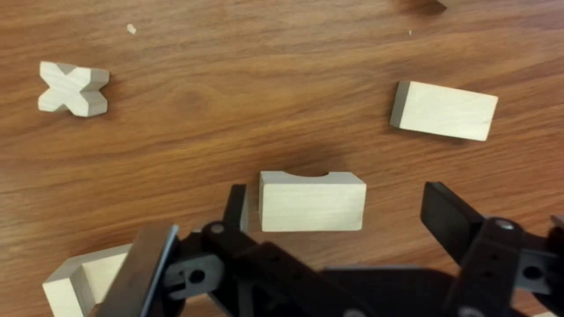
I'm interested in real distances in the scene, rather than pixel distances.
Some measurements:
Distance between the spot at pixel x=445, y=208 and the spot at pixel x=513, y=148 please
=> 144 mm
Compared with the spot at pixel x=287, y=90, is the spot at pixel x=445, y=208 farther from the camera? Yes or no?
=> no
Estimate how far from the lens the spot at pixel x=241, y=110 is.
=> 209 mm
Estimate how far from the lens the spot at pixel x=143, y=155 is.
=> 210 mm
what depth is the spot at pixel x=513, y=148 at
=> 238 mm
